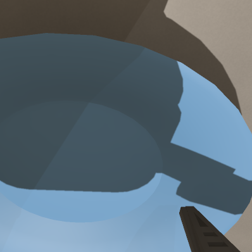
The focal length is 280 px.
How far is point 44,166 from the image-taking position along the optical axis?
13.4 centimetres

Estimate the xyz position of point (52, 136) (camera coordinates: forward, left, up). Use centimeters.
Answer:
(12.1, 3.3, -0.5)

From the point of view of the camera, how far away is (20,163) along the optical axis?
131mm

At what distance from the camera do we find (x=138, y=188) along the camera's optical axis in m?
0.148

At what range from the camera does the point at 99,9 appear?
9.3cm

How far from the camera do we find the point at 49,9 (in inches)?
3.57

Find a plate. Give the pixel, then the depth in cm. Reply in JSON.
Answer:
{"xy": [70, 152], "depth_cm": 12.8}

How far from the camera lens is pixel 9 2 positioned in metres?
0.088

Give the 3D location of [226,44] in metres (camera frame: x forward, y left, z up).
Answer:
(0.105, -0.035, 0.030)

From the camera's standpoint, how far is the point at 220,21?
0.327 feet

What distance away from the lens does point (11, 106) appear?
4.20 inches
